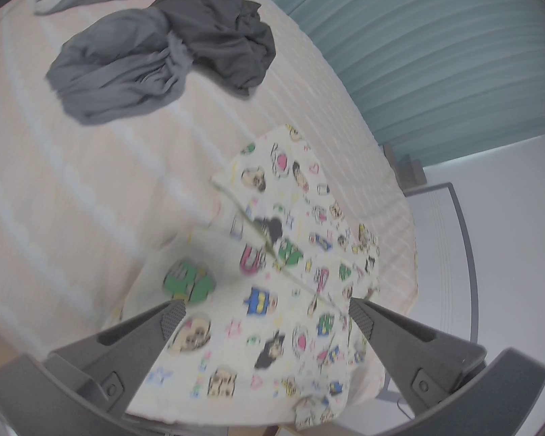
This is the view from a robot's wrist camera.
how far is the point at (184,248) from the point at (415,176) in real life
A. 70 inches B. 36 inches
A
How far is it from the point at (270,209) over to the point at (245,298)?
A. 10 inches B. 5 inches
B
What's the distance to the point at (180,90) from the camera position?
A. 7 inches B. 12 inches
A
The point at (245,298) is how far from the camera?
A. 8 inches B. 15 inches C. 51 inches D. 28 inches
A
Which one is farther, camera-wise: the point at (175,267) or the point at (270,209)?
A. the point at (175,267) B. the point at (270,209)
B
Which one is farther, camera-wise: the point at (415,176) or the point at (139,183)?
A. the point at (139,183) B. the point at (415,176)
B
